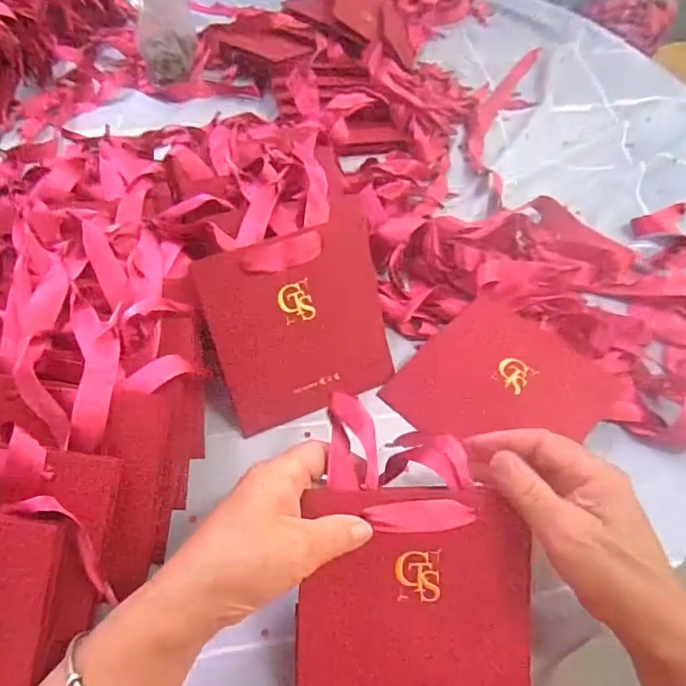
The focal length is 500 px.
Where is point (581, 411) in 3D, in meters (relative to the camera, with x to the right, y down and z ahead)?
(0.186, 0.058, 0.418)

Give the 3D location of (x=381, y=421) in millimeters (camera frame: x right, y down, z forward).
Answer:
(29, 66, 406)

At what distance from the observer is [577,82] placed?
0.819 meters

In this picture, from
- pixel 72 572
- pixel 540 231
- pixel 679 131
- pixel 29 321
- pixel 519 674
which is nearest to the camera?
pixel 72 572

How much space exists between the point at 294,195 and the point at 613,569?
346 mm

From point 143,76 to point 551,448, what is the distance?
75.4 centimetres

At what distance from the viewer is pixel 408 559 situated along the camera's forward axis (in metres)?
0.285

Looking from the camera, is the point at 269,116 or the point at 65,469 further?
the point at 269,116

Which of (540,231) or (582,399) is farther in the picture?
(540,231)

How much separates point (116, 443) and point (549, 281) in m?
0.419

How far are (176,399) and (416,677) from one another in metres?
0.228

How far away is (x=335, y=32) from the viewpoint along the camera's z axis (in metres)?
0.747

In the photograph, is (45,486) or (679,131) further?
(679,131)

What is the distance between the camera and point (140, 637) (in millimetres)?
208

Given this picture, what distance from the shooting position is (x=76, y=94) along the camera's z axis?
2.252 feet

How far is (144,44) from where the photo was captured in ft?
2.243

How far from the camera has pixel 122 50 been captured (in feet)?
2.653

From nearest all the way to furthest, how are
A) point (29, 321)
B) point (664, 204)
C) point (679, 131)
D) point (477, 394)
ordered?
point (29, 321)
point (477, 394)
point (664, 204)
point (679, 131)

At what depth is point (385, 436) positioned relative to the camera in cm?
39.8

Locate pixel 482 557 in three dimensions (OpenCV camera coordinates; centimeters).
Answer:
(8.1, 12.9, 29.4)

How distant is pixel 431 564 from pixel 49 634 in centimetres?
22.3

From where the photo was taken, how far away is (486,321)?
465 mm

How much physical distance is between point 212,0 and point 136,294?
2.651 ft
